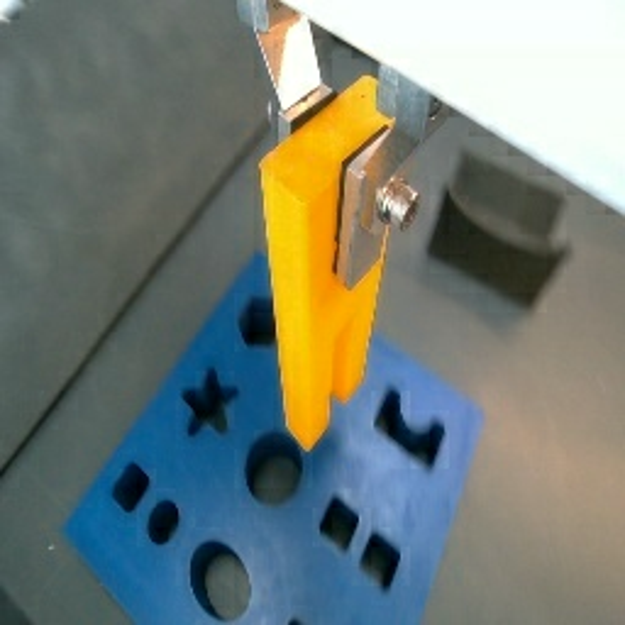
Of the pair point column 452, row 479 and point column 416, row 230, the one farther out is point column 416, row 230.
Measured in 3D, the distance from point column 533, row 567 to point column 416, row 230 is 27 cm.
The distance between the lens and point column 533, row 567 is 30 cm.
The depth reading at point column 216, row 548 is 28 cm.
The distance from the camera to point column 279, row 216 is 13 cm.
